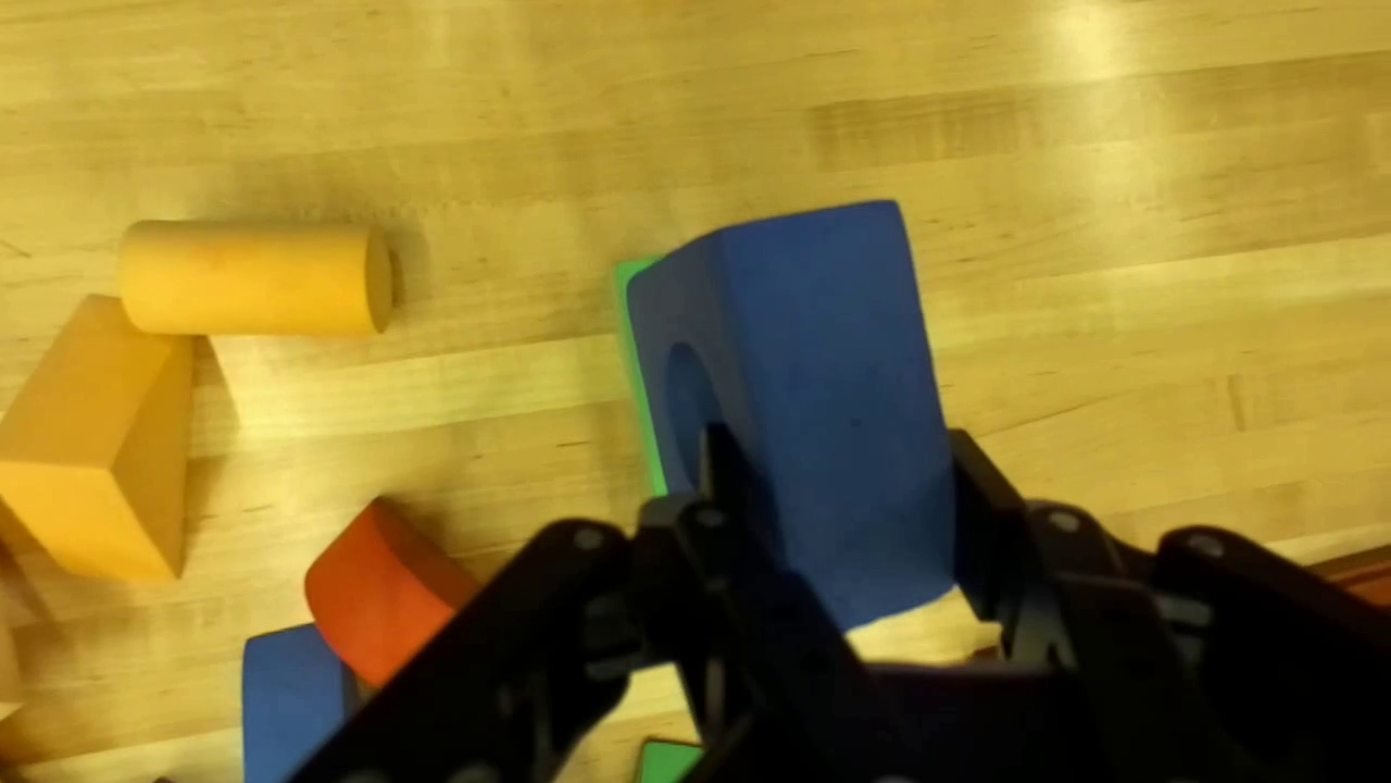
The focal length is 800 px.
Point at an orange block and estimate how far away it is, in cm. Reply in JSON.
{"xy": [94, 427], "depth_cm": 25.0}
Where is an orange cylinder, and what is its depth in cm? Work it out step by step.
Position in the image: (220, 278)
Edges: (254, 333), (256, 224)
Size in the image = sqrt((256 - 254)^2 + (333 - 224)^2) = 109 px
Physical size ≈ 3.5 cm
Distance from the camera = focal length * physical size / size in the image = 800 * 3.5 / 109 = 25.7 cm
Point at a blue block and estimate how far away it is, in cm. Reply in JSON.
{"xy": [775, 311], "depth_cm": 14.1}
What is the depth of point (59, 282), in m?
0.281
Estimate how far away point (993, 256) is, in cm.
33.1
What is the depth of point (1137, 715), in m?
0.077
